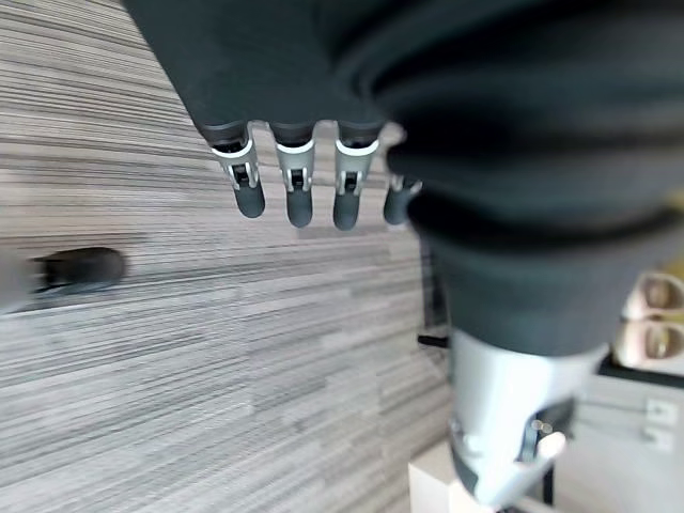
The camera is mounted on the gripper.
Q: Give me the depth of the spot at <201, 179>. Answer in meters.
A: 0.62 m
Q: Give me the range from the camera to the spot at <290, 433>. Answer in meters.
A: 0.76 m
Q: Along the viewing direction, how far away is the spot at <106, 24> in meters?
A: 0.52 m
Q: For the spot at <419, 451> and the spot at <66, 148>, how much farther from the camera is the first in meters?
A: 0.56 m
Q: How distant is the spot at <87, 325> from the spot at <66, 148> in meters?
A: 0.27 m
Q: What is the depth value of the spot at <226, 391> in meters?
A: 0.66 m
